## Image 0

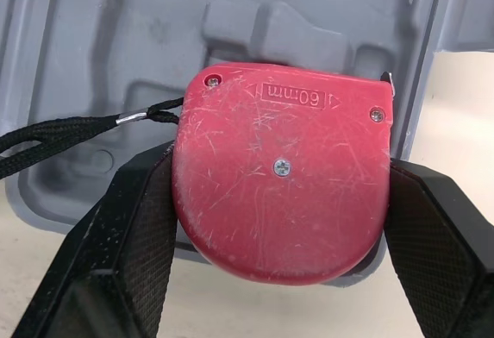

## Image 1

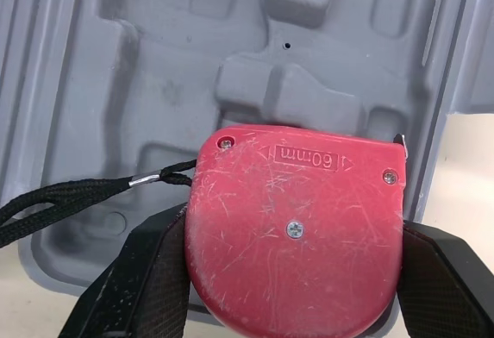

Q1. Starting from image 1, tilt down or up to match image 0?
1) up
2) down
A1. 2

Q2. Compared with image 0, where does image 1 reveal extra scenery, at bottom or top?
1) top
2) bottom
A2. 1

